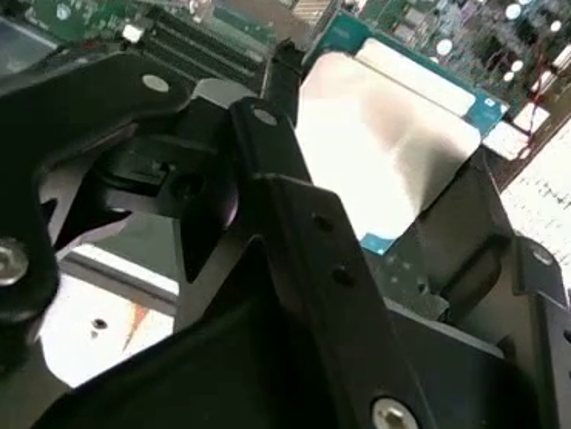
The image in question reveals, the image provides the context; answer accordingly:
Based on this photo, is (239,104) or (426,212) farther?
(426,212)

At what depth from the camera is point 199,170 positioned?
0.357 ft

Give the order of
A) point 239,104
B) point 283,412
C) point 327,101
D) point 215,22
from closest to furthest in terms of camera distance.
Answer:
point 283,412
point 239,104
point 327,101
point 215,22

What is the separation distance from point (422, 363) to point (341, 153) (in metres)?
0.069

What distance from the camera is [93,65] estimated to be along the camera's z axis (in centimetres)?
10.5

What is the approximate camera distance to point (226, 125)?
11.3 centimetres

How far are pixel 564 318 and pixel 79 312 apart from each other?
1.377 feet

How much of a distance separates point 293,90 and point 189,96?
3.2 centimetres

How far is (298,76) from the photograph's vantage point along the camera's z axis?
141mm

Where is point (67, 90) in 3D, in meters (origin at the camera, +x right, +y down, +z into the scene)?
(-0.034, -0.020, 0.096)

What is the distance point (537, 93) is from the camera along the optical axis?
0.326 meters

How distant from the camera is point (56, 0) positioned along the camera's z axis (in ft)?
1.101

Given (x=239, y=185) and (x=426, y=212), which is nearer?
(x=239, y=185)

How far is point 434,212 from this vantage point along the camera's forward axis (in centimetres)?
15.0

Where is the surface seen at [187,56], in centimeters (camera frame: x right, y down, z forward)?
(-5.6, -9.1, 34.7)

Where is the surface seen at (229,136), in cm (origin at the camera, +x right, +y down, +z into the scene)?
(-1.0, -1.4, 10.9)

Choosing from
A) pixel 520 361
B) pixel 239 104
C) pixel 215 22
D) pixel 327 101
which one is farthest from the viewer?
pixel 215 22

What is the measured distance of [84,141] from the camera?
0.089m

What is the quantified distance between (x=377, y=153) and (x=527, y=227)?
0.646 feet

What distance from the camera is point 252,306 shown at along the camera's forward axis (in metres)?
0.080

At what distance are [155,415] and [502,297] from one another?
7.2cm

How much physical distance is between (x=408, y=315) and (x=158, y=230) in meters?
0.200

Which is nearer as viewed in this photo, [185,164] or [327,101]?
[185,164]
